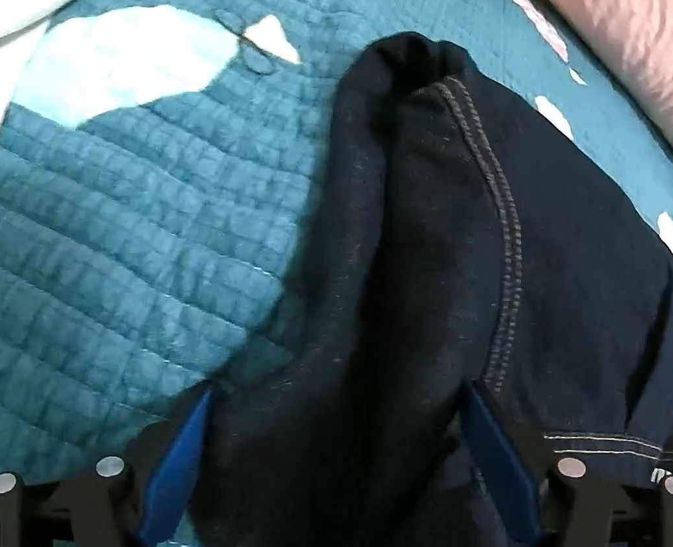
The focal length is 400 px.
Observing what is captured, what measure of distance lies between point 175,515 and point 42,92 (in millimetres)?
133

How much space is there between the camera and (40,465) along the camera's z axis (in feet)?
0.239

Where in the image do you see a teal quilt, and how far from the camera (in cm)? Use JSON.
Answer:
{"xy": [113, 254], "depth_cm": 9.7}

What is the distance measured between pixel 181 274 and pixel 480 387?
86mm

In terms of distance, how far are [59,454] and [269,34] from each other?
16.8 centimetres

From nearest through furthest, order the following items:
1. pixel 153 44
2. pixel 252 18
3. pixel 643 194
pixel 153 44 < pixel 252 18 < pixel 643 194

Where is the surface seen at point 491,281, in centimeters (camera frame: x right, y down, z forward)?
(4.7, 0.2, 11.4)

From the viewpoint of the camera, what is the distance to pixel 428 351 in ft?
0.333

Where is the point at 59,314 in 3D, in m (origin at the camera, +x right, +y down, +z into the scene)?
(-0.073, 0.010, 0.086)

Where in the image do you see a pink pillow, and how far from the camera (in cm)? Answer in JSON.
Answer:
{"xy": [636, 12], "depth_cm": 26.8}

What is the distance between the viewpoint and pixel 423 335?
10.3 cm

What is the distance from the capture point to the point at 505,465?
7.5 cm

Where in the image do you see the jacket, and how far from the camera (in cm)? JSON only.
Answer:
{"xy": [473, 267], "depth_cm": 11.0}

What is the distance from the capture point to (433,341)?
10.2 centimetres

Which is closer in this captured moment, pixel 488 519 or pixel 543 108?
pixel 488 519

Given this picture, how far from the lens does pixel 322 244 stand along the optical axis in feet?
0.394

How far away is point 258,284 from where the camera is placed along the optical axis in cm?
11.3

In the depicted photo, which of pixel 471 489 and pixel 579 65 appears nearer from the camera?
pixel 471 489

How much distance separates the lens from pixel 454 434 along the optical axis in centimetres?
10.2

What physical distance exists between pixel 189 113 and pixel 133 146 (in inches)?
0.91
